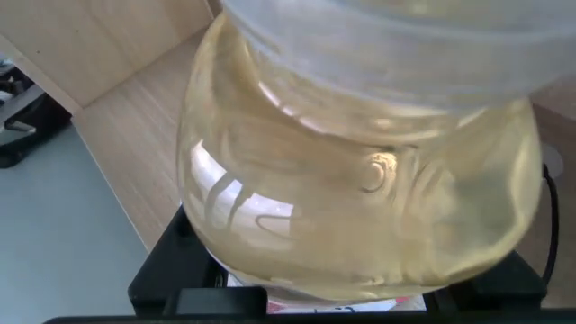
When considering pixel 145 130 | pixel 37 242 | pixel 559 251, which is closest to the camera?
pixel 559 251

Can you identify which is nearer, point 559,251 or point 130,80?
point 559,251

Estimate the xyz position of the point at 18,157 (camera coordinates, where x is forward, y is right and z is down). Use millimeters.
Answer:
(1390, -1273, -12)

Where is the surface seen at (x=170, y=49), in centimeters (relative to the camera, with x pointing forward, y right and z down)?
(57.8, -22.8, -21.8)

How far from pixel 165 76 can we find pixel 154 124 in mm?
123

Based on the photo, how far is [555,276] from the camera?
276 millimetres

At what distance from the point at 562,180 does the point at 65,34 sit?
2.305 feet

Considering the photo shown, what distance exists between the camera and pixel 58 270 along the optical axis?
1.093 meters

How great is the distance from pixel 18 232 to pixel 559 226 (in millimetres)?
1665

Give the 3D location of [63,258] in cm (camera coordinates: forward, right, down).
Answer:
(111.8, -85.3, 37.9)

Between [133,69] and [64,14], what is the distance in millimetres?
129

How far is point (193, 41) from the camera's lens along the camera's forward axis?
1.938ft

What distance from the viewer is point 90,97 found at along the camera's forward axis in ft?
1.749

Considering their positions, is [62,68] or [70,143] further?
[70,143]

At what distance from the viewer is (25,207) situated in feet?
4.162

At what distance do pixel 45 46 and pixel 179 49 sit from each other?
8.35 inches

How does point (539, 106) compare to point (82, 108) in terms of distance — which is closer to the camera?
point (539, 106)

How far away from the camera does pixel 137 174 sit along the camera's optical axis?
0.424 metres

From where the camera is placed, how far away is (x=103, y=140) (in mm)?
478

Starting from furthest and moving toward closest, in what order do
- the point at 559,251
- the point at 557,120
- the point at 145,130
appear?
the point at 145,130 > the point at 557,120 > the point at 559,251

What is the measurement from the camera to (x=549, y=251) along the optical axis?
287 millimetres

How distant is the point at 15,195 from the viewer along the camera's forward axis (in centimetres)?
131.4

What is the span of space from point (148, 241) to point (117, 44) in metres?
0.363
